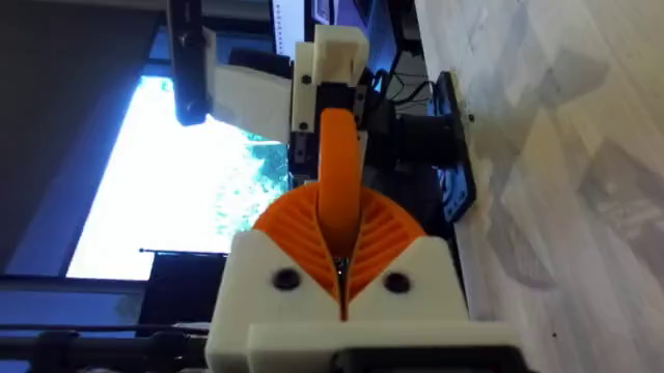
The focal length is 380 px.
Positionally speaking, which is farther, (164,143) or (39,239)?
(164,143)

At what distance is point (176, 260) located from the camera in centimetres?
206.9

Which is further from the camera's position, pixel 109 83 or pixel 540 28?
pixel 109 83

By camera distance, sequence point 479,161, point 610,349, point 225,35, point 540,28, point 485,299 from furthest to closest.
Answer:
1. point 225,35
2. point 479,161
3. point 485,299
4. point 540,28
5. point 610,349

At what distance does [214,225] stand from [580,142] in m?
2.744

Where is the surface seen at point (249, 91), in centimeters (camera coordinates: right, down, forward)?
(-7.9, -8.0, 34.3)

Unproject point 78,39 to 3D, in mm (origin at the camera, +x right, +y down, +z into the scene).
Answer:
(-2191, -1195, 3209)

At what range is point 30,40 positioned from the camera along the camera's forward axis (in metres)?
3.084

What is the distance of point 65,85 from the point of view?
117.15 inches

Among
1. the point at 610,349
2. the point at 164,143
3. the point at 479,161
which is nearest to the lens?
the point at 610,349

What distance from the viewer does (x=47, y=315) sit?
2154mm

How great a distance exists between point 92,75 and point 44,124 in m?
0.576

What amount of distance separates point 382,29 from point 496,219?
2.499ft

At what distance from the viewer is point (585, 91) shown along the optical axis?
248mm

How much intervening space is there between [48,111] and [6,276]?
1258 mm

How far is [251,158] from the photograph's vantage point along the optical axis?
3.098 m

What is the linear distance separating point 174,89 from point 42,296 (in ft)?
8.305

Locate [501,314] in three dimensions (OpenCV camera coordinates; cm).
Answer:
(14.6, 11.9, 33.5)

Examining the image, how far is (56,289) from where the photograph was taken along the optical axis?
2.227 m

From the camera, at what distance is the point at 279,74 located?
0.356m

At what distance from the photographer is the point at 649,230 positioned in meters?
0.195

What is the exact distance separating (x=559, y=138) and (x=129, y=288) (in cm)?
255.9
